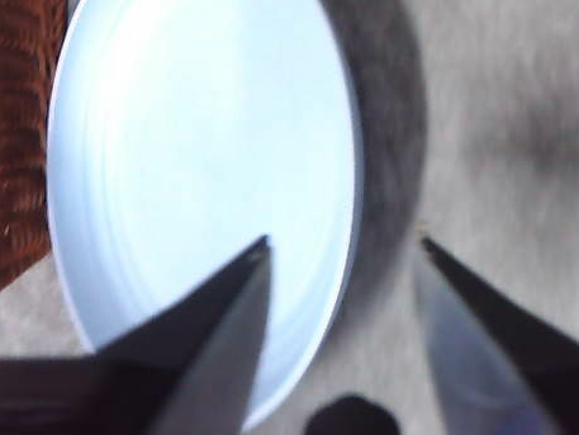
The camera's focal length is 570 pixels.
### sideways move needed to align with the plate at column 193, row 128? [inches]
That's 2.6 inches to the left.

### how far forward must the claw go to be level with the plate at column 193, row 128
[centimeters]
Looks like 13.3 centimeters.

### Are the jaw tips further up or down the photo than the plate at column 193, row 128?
In the photo, the jaw tips appear further down.

